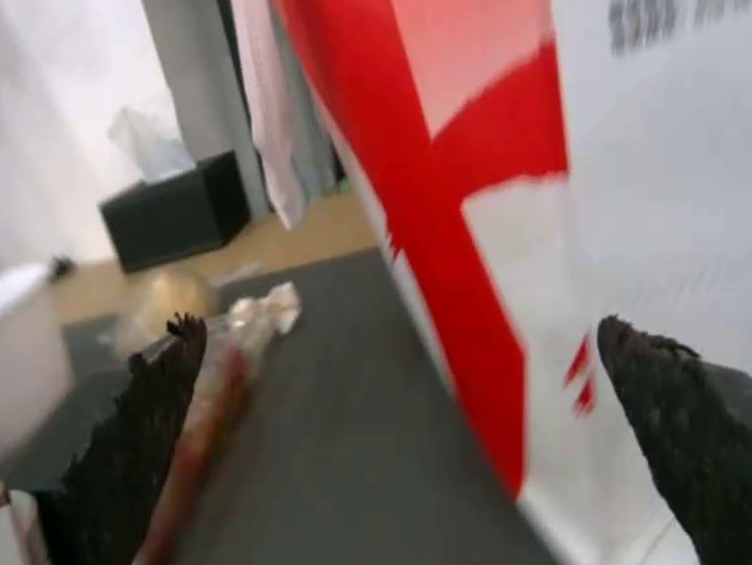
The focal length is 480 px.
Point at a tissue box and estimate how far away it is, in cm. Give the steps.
Pixel: (185, 215)
Endpoints: (111, 239), (244, 192)
Size in pixels = sqrt((244 - 111)^2 + (239 - 192)^2) = 141 px
Actual size: about 22.7 cm
Depth = focal length * actual size / size in pixels = 480 * 22.7 / 141 = 77.3 cm
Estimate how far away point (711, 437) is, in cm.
8.9
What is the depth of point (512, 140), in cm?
15.8
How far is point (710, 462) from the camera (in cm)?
8.9
